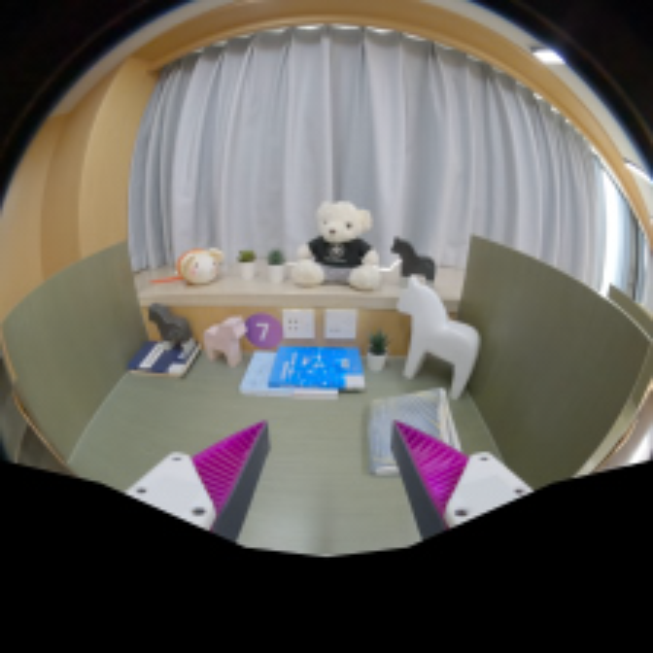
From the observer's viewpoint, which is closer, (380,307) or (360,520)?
(360,520)

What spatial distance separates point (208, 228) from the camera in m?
0.988

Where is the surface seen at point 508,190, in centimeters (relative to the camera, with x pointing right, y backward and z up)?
(94.0, -91.3, 69.7)

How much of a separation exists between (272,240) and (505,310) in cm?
96.4

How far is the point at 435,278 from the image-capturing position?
2.959ft

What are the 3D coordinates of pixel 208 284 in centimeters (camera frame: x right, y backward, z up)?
(-38.6, -76.2, 13.5)

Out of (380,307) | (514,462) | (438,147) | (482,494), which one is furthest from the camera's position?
(438,147)

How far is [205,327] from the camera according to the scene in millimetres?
734

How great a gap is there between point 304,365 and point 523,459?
58.3 centimetres

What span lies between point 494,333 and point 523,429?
0.777ft

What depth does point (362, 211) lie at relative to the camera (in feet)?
2.207

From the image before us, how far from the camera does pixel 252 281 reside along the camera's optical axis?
0.777m

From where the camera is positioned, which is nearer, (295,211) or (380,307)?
(380,307)

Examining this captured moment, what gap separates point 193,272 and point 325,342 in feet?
1.512

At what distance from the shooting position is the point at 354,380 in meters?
0.622

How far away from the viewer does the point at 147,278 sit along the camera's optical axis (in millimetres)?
892

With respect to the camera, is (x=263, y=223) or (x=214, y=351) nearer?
(x=214, y=351)

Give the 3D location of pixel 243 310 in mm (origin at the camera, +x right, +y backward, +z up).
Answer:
(-240, -707, 44)

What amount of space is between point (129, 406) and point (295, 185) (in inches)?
37.59

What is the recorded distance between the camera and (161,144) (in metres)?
0.753

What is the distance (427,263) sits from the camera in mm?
683

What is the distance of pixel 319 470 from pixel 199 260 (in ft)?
2.187

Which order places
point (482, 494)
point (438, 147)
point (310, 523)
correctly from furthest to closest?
point (438, 147) → point (310, 523) → point (482, 494)
